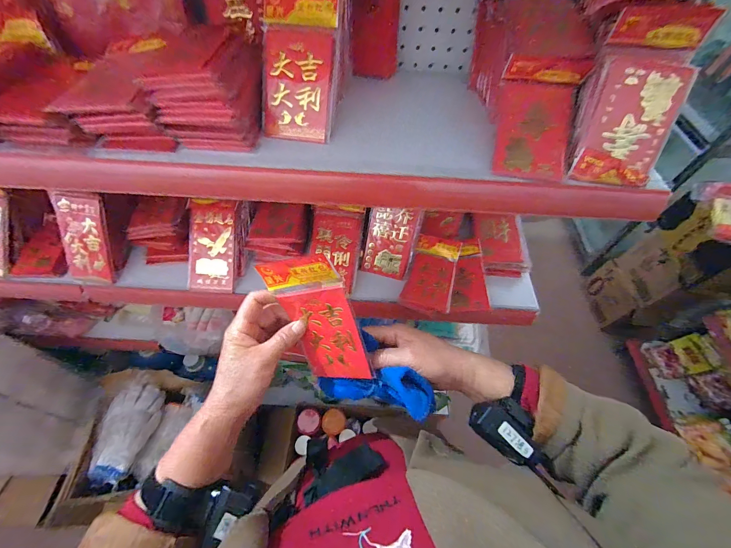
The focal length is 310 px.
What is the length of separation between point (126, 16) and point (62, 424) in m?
0.96

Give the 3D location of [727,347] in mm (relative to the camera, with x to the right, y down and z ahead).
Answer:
(1295, 263, 1116)

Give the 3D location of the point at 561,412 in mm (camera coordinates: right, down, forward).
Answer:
(194, 137, 309)

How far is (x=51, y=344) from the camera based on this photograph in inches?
32.10

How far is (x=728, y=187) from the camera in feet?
3.33

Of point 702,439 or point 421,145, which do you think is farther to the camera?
point 702,439

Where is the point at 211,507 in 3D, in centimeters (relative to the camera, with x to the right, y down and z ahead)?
(-14.5, 21.9, 29.3)

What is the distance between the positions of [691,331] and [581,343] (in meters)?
0.49

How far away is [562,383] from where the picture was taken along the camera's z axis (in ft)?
1.05

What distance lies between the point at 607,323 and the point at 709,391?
0.43 meters

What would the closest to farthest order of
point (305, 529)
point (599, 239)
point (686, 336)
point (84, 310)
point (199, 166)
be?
point (305, 529)
point (199, 166)
point (84, 310)
point (686, 336)
point (599, 239)

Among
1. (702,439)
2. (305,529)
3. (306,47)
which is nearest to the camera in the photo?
(305,529)

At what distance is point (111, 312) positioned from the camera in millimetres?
840

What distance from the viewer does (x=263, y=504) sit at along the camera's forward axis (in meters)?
0.30

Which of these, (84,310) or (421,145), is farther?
(84,310)

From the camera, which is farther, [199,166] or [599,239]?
[599,239]

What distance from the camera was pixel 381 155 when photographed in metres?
0.61

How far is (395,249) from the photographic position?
0.62 m

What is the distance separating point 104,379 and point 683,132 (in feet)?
7.07

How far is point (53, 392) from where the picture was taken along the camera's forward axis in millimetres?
770

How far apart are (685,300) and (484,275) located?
116.9cm

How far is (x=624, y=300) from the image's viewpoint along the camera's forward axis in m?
1.43

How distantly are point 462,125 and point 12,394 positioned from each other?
3.585 ft
